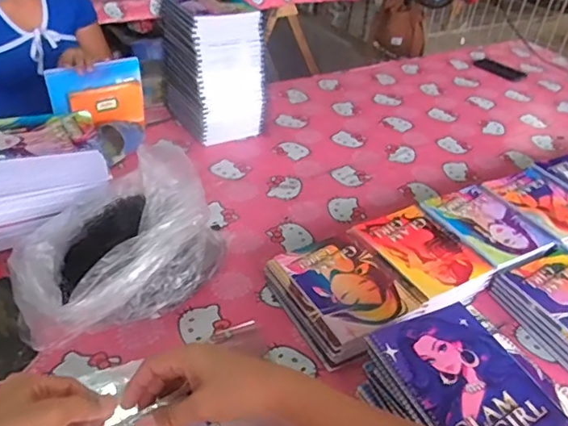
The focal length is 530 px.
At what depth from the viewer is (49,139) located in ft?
2.92

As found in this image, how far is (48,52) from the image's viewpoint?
1.33 meters

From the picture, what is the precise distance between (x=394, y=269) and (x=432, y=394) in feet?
0.95

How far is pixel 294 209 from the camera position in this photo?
1058 mm

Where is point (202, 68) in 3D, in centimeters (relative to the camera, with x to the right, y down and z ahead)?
(-17.5, -30.8, 113.7)

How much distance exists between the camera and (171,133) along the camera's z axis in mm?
1261

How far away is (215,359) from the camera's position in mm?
451

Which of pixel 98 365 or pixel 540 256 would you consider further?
pixel 540 256

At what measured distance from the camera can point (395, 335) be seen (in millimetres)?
648

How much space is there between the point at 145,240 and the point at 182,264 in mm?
69

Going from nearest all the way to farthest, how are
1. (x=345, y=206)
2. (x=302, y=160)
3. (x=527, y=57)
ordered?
(x=345, y=206) → (x=302, y=160) → (x=527, y=57)

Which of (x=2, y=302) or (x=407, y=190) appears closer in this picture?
(x=2, y=302)

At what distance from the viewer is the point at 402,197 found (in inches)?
44.46

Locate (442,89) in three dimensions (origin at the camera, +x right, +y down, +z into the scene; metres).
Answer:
(0.488, -0.378, 1.611)

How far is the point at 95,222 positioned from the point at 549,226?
0.82m

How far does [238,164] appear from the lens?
118.2 centimetres

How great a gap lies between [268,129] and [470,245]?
59.9 centimetres

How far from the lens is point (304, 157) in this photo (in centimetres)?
123.8

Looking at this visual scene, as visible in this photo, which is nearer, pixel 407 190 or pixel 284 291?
pixel 284 291

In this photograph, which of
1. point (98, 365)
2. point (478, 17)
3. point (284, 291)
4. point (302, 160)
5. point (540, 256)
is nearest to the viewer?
point (98, 365)

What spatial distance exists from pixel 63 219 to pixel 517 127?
1.20 metres

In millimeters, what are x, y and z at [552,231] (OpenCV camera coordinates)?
(508, 34, 985)

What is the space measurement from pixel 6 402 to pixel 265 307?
0.47 metres
